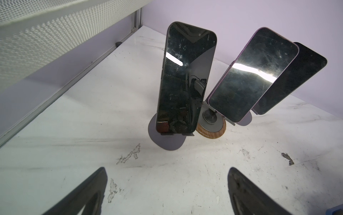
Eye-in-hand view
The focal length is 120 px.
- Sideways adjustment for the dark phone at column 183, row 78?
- 2.3 centimetres right
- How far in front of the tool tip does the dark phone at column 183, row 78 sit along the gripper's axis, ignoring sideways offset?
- 10.8 centimetres
